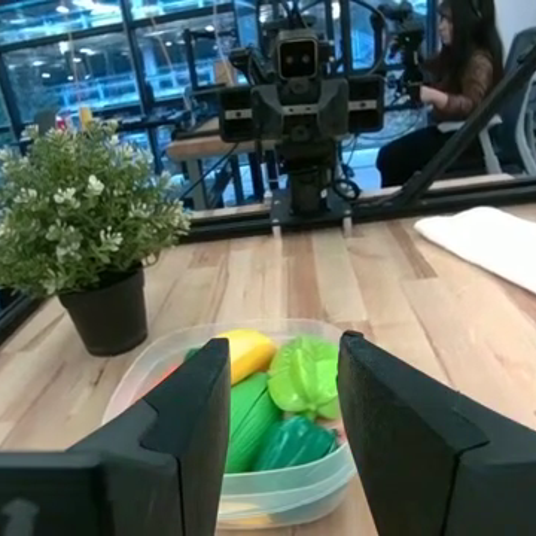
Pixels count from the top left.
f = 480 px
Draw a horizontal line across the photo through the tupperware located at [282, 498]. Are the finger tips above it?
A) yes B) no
A)
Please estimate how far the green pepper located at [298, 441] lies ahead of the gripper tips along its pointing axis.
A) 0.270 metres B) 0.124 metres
B)
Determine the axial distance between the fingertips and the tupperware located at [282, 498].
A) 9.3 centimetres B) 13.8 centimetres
A)
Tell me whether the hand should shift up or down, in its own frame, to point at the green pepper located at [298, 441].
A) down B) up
A)
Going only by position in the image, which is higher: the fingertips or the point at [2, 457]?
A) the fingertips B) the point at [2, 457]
A)
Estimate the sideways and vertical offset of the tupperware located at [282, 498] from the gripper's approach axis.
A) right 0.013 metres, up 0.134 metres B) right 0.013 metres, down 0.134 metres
B)
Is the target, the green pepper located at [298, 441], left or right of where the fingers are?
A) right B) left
A)
